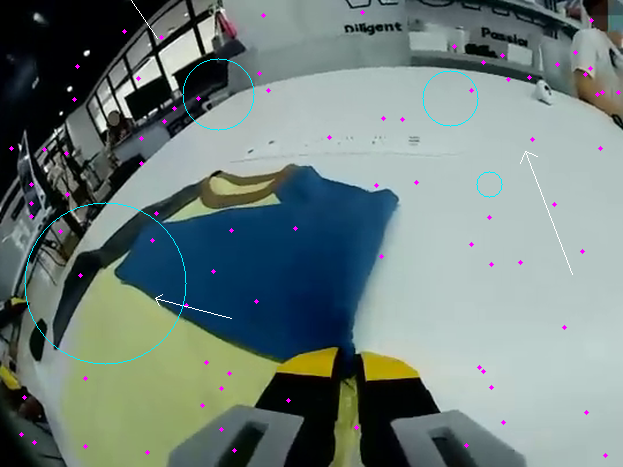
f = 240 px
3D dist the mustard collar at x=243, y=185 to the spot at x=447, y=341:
0.25m
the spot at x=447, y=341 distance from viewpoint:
0.11m
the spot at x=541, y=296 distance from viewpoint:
0.10m
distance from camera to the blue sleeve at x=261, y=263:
0.18m
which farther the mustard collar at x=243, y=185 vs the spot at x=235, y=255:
the mustard collar at x=243, y=185
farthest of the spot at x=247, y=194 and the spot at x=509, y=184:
the spot at x=247, y=194
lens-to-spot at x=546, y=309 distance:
0.09m
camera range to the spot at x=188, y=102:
1.76m
